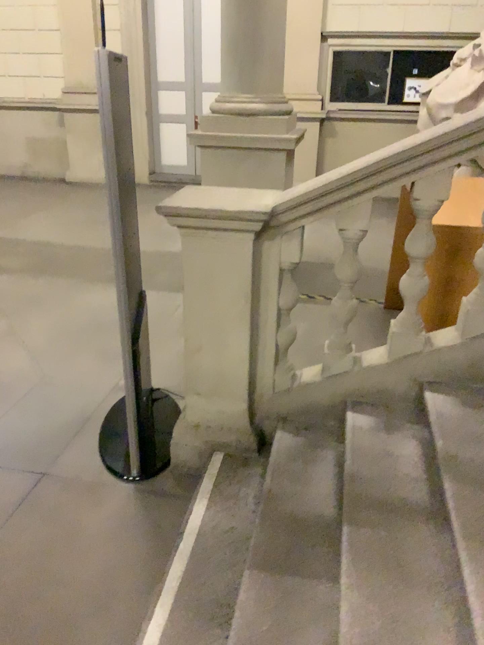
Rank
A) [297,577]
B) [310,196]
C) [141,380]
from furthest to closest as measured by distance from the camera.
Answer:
[141,380]
[310,196]
[297,577]

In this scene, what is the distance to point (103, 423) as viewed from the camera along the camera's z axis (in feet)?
9.33

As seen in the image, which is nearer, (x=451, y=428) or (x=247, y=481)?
(x=451, y=428)

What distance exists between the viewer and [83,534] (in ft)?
7.22

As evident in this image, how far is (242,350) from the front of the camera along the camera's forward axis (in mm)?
2338

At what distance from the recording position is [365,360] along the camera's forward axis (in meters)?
2.36

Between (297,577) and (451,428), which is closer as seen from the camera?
(297,577)

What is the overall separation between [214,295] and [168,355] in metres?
1.16

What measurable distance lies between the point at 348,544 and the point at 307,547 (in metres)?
0.18

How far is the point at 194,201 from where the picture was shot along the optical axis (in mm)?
2100

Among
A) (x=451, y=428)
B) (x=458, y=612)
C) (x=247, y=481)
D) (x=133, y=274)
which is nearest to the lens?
(x=458, y=612)

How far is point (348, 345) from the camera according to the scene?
3.64 metres

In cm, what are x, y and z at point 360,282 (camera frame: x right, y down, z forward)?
(105, -29, 473)

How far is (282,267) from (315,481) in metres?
0.86

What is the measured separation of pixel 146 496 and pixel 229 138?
2984mm

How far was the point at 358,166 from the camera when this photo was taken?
1989 mm

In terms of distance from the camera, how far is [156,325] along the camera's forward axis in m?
3.85

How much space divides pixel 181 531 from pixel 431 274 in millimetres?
1748

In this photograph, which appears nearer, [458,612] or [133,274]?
[458,612]

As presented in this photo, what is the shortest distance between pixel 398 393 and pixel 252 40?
3142 mm

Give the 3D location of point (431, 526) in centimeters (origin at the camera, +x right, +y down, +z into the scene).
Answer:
(59, 66, 168)

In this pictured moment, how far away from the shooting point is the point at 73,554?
2111mm

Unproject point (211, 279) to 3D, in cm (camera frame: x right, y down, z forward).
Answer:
(-12, -15, 222)
